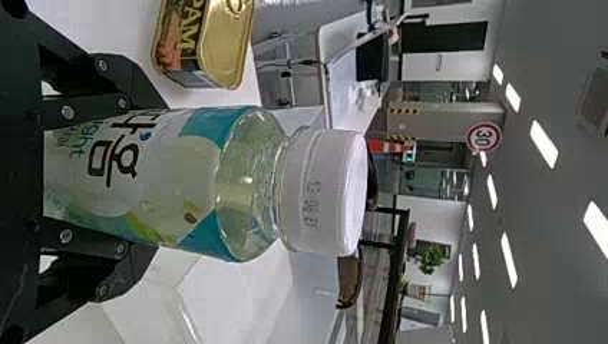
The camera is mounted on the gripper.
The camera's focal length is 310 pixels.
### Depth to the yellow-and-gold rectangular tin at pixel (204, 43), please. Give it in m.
0.223 m

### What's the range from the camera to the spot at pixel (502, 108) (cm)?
690.6 cm

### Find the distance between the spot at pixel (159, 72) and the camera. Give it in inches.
9.5 in

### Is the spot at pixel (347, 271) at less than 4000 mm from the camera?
Yes

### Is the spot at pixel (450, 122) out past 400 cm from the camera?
Yes

